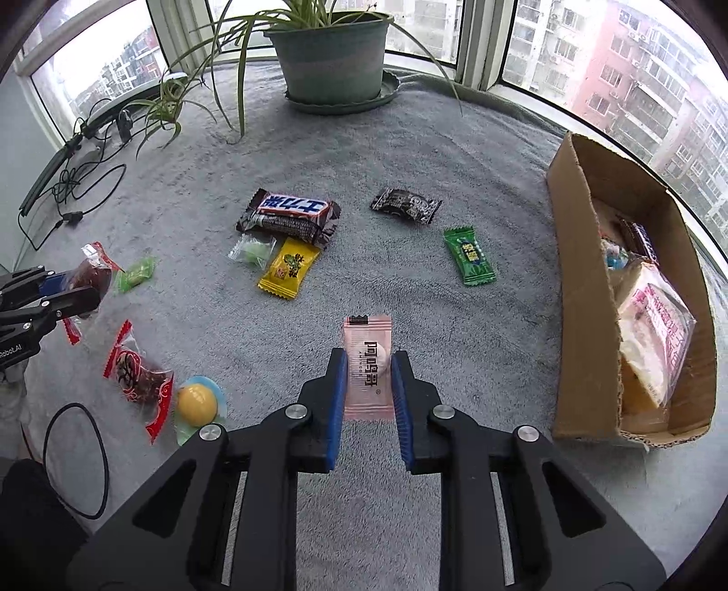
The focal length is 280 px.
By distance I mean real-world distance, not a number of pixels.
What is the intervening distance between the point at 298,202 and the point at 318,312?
82 millimetres

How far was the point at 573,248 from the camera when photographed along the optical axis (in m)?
0.162

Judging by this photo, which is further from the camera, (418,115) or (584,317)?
(418,115)

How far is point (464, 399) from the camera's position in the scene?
5.90 inches

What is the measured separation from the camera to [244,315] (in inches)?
7.04

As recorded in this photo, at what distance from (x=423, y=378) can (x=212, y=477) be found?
0.429 feet

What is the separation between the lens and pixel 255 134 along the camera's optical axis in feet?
0.915

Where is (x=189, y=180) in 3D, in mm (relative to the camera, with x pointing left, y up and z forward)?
(195, 118, 250)

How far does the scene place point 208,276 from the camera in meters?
0.194

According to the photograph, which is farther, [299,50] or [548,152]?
[548,152]

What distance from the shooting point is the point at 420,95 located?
0.307m

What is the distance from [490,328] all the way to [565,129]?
0.333m

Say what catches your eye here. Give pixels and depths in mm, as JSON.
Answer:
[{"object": "potted plant", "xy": [337, 55], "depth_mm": 216}, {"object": "chocolate bar", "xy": [289, 214], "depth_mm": 190}, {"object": "green candy", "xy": [469, 257], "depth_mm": 187}, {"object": "pink candy packet", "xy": [367, 364], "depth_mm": 120}, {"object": "small green packet", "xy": [135, 273], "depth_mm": 194}, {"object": "yellow packet", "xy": [289, 268], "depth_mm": 183}]

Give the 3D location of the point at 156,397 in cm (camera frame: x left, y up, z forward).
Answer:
(13.8, -7.3, 13.7)

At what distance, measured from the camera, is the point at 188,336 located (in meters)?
0.172

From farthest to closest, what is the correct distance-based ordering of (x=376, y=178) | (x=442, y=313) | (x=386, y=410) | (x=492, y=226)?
1. (x=376, y=178)
2. (x=492, y=226)
3. (x=442, y=313)
4. (x=386, y=410)

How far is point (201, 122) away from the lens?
314 millimetres

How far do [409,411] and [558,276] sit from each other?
17.9 cm
